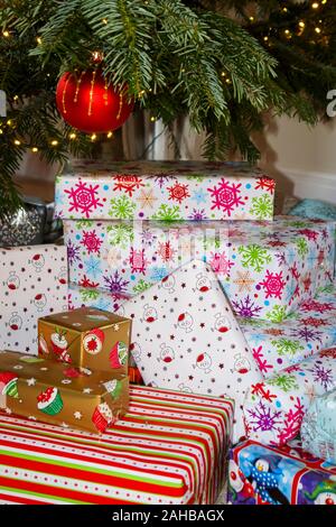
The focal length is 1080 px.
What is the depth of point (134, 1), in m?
1.038
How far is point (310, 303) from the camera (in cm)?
136.5
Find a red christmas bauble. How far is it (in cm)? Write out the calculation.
Location: (91, 102)
Edges: (57, 84), (126, 119)
Apparent size = √((126 - 57)² + (119 - 84)²) = 77 px
Actual size ≈ 8.4 cm
Depth = focal length · actual size / apparent size = 1080 · 8.4 / 77 = 117.8 cm
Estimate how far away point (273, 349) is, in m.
1.232
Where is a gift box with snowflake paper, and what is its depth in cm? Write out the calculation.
Location: (164, 191)
Edges: (56, 191), (273, 191)
Apparent size = 273 - 56 = 217 px
Actual size ≈ 27.3 cm
Depth = focal length · actual size / apparent size = 1080 · 27.3 / 217 = 135.9 cm
